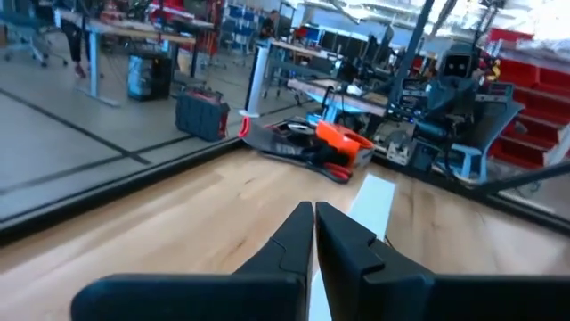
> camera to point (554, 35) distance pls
~3095 millimeters
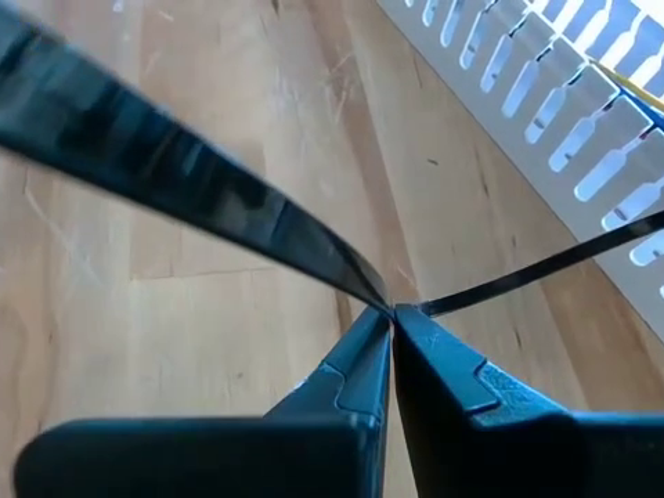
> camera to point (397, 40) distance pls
~204 millimeters
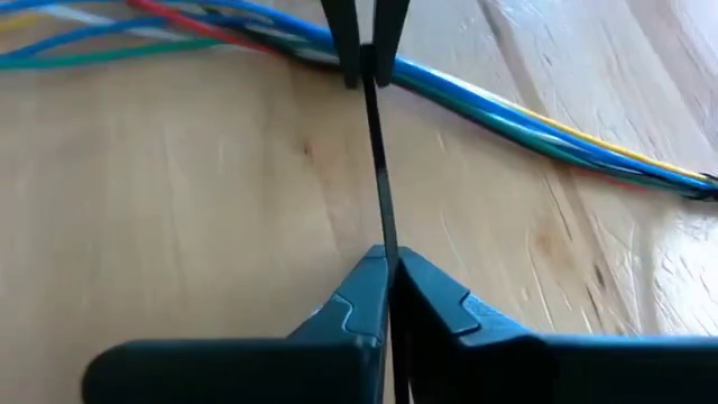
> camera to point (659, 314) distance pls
~130 millimeters
